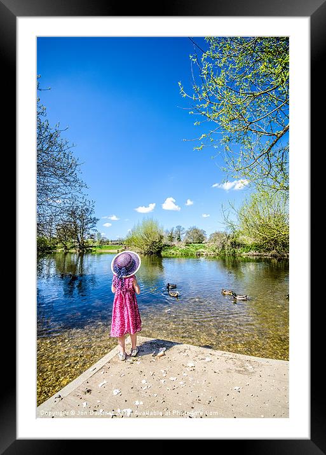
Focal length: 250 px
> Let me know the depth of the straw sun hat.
8.2 feet.
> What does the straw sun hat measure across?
1.0 feet.
